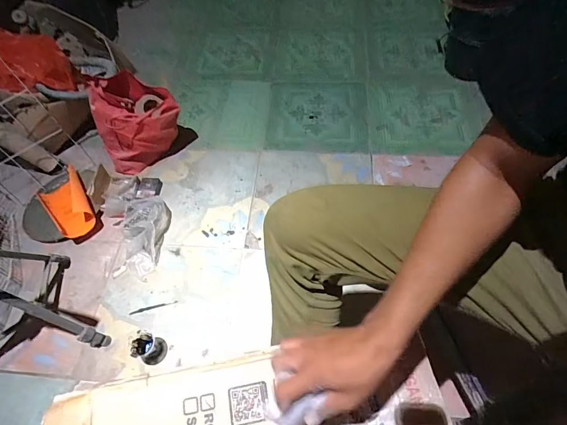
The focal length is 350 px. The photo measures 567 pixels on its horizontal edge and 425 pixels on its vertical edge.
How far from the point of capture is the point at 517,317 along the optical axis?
16.51 inches

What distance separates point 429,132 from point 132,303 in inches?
45.24

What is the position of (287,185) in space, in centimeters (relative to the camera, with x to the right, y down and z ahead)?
(1.3, -9.2, 120.9)

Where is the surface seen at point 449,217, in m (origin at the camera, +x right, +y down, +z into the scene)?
(0.176, 0.006, 0.375)

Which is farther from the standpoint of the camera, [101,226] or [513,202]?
[101,226]

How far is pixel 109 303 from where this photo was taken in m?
1.022

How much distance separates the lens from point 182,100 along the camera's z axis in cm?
148.3

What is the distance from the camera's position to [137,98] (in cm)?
118.9

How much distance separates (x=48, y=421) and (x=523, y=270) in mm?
646

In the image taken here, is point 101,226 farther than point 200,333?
Yes

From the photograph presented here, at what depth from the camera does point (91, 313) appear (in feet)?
3.309

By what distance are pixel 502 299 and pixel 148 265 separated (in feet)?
3.060

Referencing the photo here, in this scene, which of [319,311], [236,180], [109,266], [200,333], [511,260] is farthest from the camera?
[236,180]

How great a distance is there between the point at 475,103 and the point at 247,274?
105.9 cm

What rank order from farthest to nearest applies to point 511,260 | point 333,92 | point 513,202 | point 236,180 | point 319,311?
point 333,92
point 236,180
point 319,311
point 511,260
point 513,202

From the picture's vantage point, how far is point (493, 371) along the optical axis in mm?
841

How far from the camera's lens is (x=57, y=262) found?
1.035 metres

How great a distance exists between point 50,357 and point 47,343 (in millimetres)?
41

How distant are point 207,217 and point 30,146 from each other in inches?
25.60

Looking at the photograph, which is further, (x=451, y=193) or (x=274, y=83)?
(x=274, y=83)

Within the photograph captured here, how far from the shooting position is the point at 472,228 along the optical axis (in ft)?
1.193

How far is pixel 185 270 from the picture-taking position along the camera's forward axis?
106.1 centimetres

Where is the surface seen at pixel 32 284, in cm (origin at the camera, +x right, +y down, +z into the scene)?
(-75.2, 21.5, 105.5)
